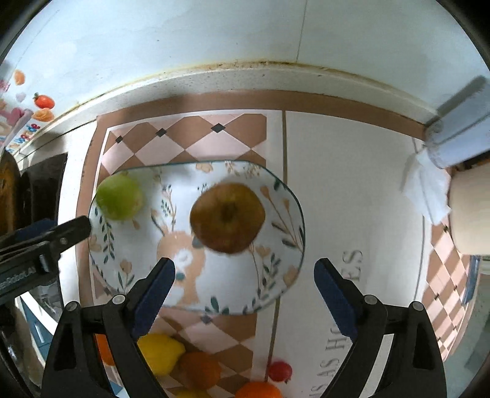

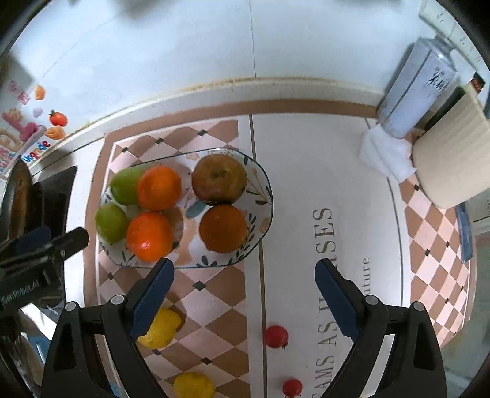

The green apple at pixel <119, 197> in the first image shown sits 0.167 metres from the camera.
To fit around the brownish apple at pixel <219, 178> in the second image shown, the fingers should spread 0.064 metres.
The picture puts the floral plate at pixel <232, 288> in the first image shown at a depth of 0.191 metres.
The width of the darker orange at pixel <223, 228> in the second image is 0.053 metres.
